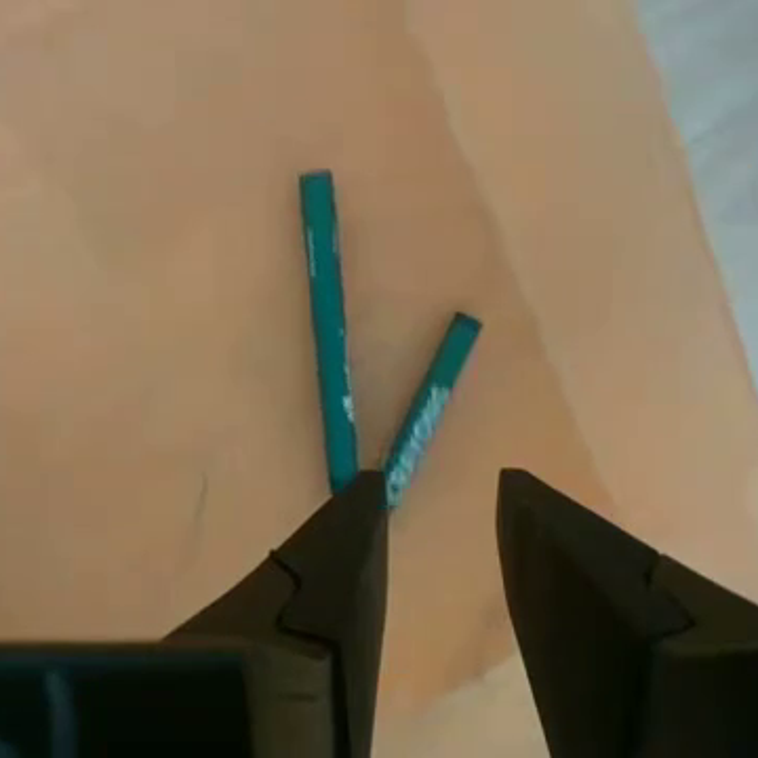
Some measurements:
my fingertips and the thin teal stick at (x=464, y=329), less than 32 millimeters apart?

no

